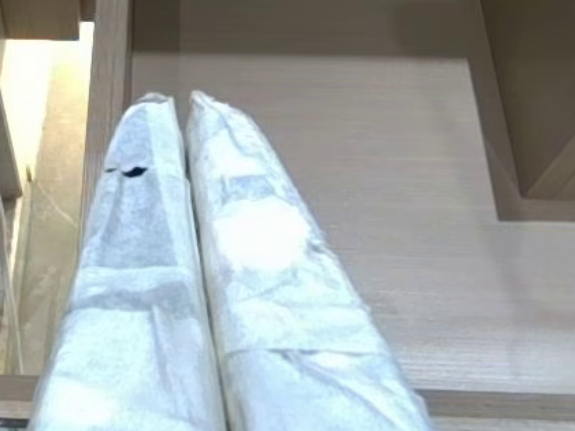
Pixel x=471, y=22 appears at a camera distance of 64.2 centimetres.
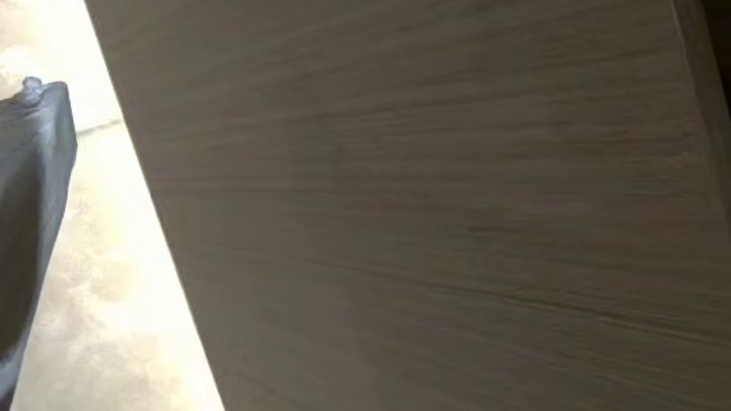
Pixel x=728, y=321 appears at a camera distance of 11.9 centimetres.
